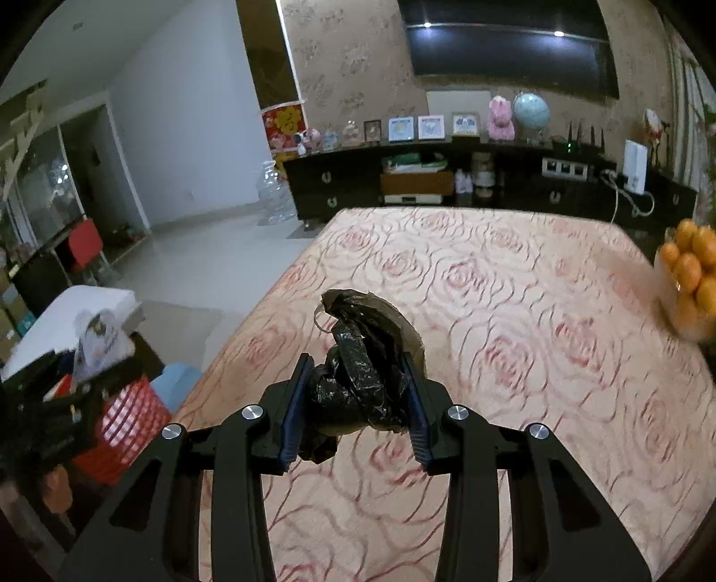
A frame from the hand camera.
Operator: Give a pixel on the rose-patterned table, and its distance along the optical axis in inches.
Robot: (514, 304), 11.3 in
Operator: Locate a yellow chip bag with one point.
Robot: Not in this picture
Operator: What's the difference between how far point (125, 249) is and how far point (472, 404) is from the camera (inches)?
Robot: 102.1 in
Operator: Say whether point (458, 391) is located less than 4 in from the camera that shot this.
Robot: No
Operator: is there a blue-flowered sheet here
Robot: No
